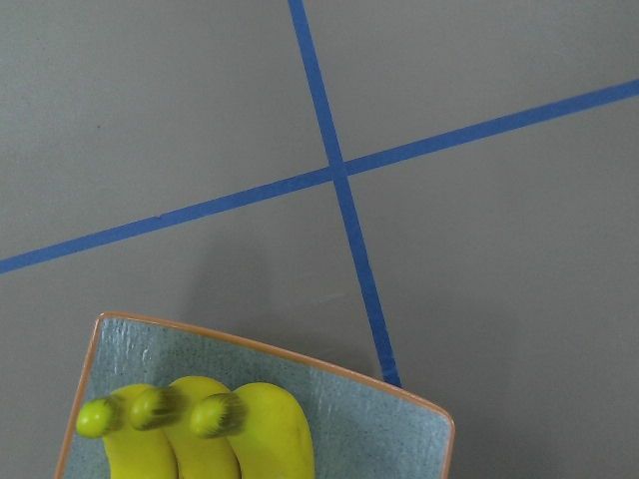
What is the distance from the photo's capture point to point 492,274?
300 mm

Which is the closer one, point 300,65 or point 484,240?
point 484,240

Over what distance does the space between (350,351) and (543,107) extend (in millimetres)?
205

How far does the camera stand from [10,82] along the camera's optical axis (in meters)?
0.36

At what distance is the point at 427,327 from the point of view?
30.4 centimetres

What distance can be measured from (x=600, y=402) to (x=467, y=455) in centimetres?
8.8

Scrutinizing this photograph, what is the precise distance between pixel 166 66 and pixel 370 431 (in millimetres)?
289

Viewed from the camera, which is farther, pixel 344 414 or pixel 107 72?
pixel 107 72

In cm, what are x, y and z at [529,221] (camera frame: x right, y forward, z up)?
(13.6, 29.9, 1.3)

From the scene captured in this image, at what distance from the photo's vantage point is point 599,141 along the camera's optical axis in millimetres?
296

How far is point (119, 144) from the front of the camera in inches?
13.65

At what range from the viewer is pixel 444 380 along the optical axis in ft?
0.98

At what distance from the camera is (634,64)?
0.968 feet

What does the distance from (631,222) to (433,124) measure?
0.14m

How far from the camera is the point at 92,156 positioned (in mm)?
350

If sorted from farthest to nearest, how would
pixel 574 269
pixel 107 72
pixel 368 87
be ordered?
pixel 107 72
pixel 368 87
pixel 574 269

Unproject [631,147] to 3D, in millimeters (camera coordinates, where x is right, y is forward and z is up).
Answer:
(198, 292, 60)

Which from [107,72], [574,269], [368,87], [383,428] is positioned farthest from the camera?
[107,72]

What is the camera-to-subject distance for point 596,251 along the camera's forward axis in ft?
0.96

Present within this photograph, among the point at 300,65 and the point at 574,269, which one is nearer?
the point at 574,269

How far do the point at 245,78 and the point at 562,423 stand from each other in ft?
1.03

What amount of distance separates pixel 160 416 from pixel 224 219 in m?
0.16

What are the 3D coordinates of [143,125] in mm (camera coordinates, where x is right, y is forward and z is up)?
(-131, 345, 87)
